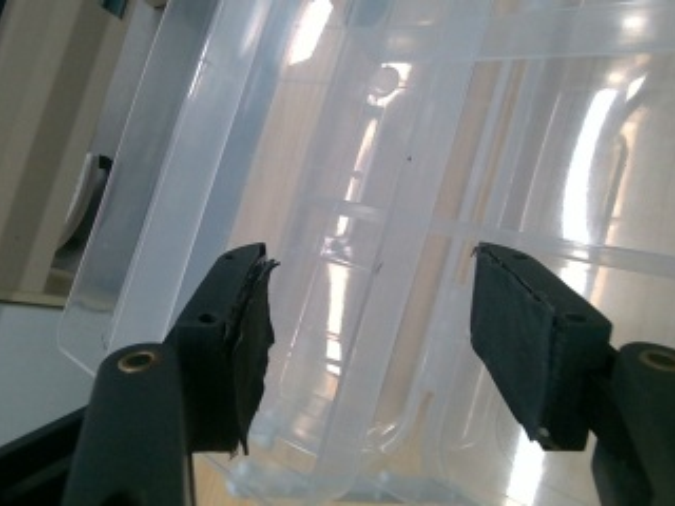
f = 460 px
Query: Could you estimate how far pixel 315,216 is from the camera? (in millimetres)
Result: It's 393 millimeters away.
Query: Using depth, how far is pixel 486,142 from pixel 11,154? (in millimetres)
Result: Just about 1188 millimeters.
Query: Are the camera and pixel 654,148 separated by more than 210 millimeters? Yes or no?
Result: Yes
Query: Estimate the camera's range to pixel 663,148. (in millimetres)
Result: Looks like 265 millimeters.
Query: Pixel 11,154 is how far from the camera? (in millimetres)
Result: That's 1085 millimeters.
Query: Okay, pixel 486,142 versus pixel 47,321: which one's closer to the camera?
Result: Closer: pixel 486,142
